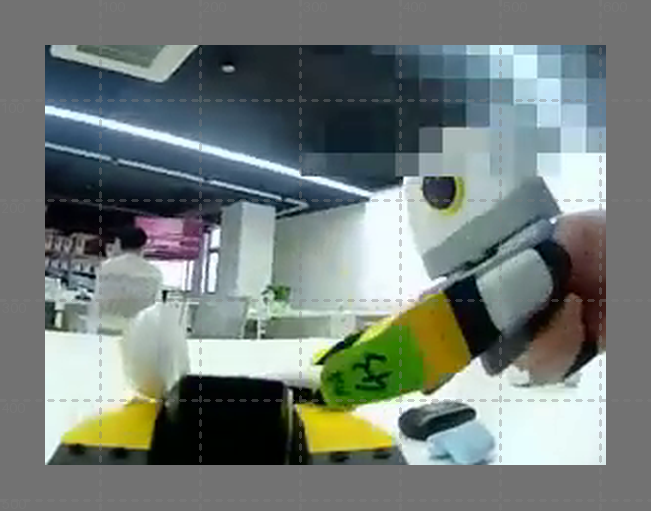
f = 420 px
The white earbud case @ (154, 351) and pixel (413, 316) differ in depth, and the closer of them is the white earbud case @ (154, 351).
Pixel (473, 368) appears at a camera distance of 81.9 cm.
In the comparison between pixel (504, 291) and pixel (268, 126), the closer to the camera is pixel (504, 291).
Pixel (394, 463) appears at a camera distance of 8.1 cm.
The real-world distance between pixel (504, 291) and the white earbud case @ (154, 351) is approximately 11.4 cm.
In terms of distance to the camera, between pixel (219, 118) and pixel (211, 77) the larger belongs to pixel (219, 118).
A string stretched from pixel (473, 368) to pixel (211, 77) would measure 291.8 cm.
